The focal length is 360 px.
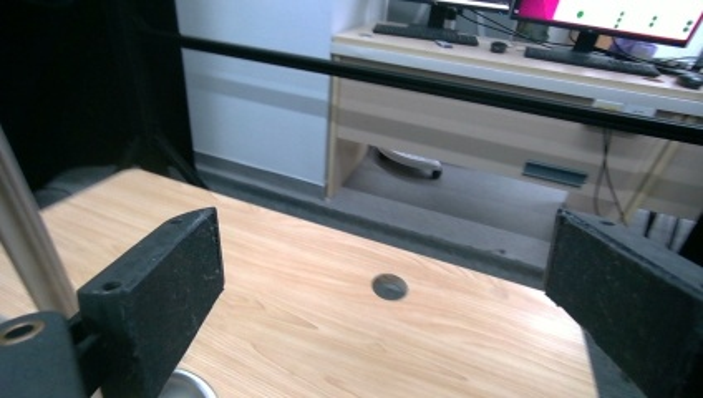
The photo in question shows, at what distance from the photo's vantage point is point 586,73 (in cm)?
121.7

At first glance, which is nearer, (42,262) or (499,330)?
(42,262)

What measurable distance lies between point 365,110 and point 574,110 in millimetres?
785

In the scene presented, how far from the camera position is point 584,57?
1.366 m

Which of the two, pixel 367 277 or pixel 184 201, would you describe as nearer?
pixel 367 277

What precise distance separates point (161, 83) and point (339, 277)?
1.326 m

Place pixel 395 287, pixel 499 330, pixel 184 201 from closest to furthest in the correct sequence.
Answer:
pixel 499 330, pixel 395 287, pixel 184 201

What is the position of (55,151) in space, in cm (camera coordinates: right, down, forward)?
(-128.6, -20.4, 155.6)

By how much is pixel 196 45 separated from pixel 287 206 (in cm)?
75.9

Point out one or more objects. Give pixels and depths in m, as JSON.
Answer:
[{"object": "black bar", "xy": [431, 85], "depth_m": 1.016}, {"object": "desk", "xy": [516, 75], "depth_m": 1.197}]

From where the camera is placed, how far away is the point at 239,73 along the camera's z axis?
5.114ft

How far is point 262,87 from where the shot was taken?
155.2 cm

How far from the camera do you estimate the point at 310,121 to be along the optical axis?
155.9cm

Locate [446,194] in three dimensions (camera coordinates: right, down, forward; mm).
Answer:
(500, -19, 1880)

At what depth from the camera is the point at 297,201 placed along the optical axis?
67.78 inches

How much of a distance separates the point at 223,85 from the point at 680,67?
6.041 feet

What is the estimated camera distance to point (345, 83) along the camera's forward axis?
147.2 cm

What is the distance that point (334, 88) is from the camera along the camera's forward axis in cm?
148.0
